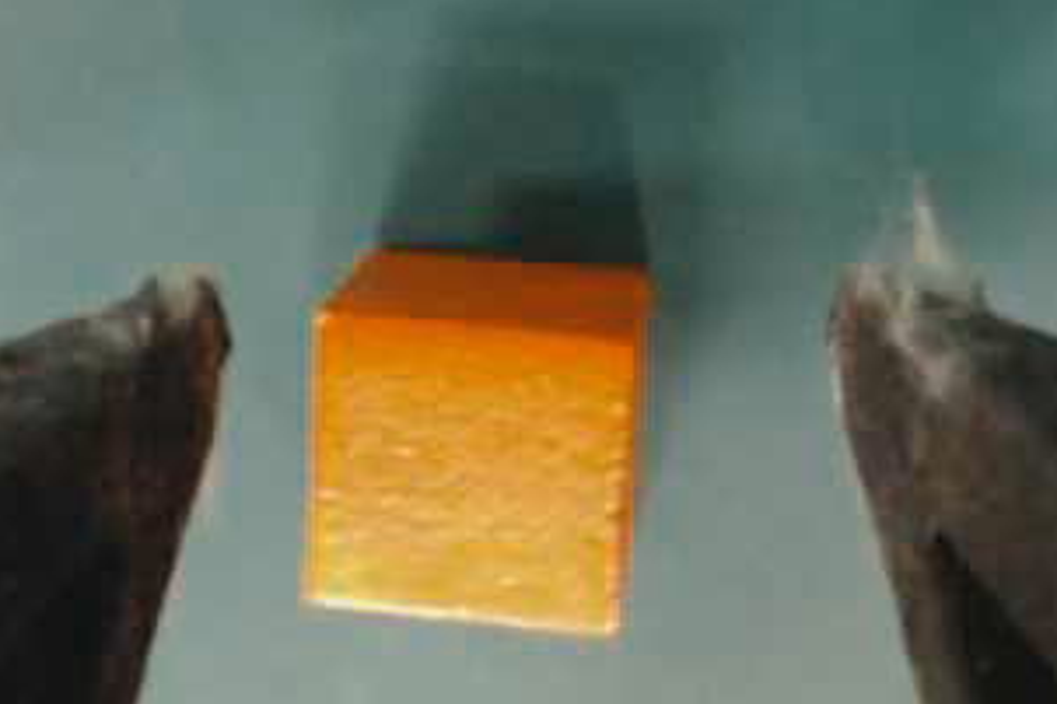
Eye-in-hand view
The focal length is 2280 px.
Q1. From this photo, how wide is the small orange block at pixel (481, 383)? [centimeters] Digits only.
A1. 2.6

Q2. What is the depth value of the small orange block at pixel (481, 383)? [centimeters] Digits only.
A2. 17.6

